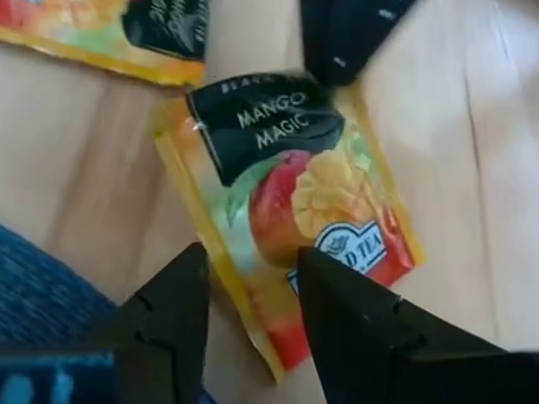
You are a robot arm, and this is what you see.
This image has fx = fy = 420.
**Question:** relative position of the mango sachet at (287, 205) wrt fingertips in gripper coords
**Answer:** Right 0.7 cm, up 1.5 cm and forward 0.3 cm.

